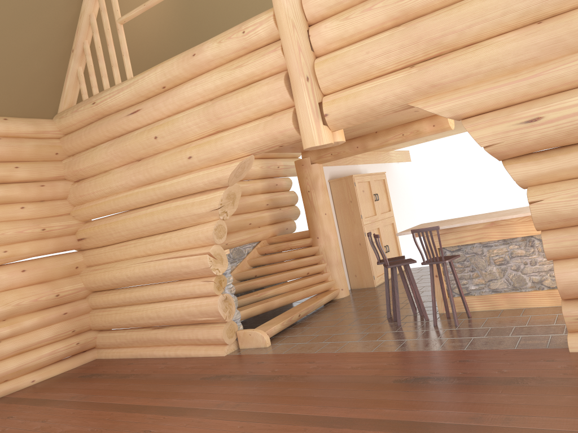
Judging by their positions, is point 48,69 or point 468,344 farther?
point 48,69

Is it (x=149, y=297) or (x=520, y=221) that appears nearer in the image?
(x=520, y=221)

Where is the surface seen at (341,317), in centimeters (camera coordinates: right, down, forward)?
(87, 168, 834)

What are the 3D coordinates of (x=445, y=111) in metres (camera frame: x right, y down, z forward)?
(1.66, -1.12, 5.34)

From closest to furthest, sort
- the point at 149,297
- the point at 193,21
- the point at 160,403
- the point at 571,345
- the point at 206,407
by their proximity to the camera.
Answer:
the point at 571,345 < the point at 206,407 < the point at 160,403 < the point at 149,297 < the point at 193,21

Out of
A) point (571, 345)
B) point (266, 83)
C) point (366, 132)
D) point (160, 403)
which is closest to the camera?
point (571, 345)

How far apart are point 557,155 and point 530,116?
471 mm

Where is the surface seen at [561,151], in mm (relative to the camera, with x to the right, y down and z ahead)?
(2657, -635, 4873)

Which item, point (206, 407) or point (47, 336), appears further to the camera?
point (47, 336)

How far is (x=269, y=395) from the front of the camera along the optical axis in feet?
17.4

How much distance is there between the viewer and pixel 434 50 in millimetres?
5357

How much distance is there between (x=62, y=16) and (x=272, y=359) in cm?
647

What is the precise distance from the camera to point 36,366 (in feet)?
26.6

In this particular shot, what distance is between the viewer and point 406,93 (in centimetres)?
551

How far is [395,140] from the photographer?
9097 mm

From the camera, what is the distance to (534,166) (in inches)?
195

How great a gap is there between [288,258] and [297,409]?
216 inches

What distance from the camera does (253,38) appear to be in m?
6.56

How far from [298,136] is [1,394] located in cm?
595

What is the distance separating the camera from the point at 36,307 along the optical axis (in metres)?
8.24

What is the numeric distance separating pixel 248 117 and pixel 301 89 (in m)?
1.01

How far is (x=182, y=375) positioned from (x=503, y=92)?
5.25 meters

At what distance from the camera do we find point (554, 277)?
647cm
